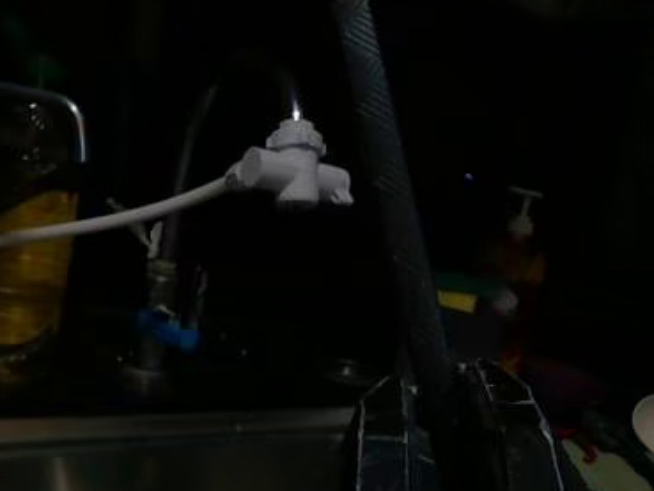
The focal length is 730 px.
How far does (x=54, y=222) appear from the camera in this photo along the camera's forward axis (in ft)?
1.958

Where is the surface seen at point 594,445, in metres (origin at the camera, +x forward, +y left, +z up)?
(0.734, -0.287, -0.213)

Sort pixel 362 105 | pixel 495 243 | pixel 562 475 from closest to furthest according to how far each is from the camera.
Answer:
pixel 562 475 → pixel 362 105 → pixel 495 243

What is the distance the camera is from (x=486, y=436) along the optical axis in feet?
0.282

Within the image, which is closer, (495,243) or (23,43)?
(23,43)

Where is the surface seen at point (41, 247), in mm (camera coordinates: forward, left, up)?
(590, 225, -2)

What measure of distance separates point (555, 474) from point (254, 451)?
0.607 meters

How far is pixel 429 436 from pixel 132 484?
0.548 meters

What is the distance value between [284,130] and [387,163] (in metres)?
0.427

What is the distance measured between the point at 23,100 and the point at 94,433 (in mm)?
265

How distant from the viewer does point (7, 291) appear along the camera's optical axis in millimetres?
589

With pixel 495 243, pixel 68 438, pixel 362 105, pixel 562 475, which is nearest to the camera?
pixel 562 475

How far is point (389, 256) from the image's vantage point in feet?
0.341

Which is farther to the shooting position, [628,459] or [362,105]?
[628,459]

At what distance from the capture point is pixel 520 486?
2.94 inches

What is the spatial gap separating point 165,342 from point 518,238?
50.7 cm

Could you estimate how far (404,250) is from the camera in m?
0.103

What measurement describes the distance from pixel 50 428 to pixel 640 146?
772mm

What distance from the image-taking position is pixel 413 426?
91 mm

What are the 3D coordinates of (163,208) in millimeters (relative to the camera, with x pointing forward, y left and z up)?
(546, 119, 27)

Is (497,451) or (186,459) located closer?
(497,451)

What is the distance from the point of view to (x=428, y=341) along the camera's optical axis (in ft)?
0.335

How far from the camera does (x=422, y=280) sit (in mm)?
103
